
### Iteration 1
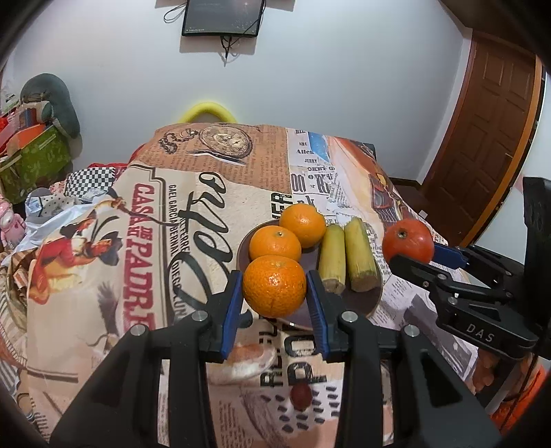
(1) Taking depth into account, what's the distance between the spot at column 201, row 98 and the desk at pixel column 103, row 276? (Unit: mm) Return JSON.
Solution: {"answer_mm": 1123}
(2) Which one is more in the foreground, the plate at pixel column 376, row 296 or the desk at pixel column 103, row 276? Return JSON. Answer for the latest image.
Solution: {"answer": "desk"}

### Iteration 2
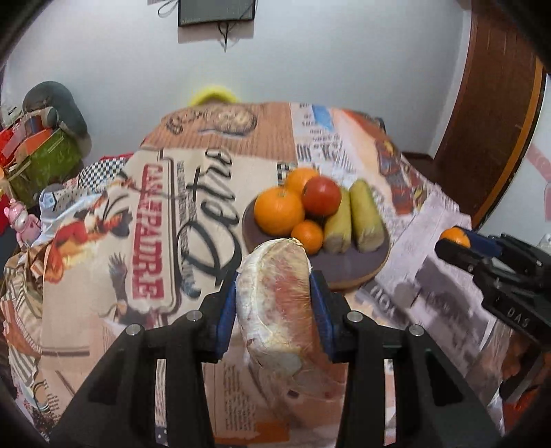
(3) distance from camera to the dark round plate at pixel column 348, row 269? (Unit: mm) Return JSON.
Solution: {"answer_mm": 225}
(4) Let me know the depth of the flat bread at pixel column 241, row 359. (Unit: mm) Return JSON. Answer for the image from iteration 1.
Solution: {"answer_mm": 163}
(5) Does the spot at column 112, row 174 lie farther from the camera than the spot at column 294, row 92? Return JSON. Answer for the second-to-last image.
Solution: {"answer": false}
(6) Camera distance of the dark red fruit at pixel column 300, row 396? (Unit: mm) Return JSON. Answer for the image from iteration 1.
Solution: {"answer_mm": 143}
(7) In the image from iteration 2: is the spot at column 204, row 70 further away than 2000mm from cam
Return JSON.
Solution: {"answer": false}
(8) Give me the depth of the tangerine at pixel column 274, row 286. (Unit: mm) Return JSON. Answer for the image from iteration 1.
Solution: {"answer_mm": 102}
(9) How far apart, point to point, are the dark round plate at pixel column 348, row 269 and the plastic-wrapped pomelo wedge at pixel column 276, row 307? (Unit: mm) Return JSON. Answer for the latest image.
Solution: {"answer_mm": 149}
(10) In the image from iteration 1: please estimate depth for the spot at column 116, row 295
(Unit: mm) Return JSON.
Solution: {"answer_mm": 172}
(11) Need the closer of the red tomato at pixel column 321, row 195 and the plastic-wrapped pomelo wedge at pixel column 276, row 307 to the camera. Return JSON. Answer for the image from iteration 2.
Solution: {"answer": "plastic-wrapped pomelo wedge"}
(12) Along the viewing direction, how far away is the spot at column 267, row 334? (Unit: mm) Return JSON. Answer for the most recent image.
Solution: {"answer_mm": 89}
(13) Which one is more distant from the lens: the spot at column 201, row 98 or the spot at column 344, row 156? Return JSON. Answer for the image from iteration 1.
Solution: {"answer": "spot at column 201, row 98"}
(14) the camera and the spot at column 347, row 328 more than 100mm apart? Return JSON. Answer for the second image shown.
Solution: {"answer": false}
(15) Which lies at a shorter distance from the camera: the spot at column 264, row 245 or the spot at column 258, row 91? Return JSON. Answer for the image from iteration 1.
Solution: {"answer": "spot at column 264, row 245"}
